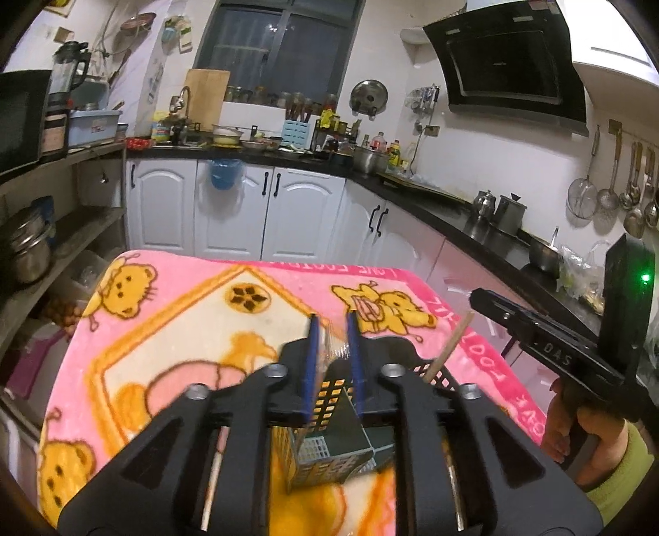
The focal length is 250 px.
- deeper object, point <351, 182> vs point <232, 161>: point <351, 182>
- point <221, 406> depth estimate (inches): 2.6
- point <312, 288> compared to point <246, 148>, nearer: point <312, 288>
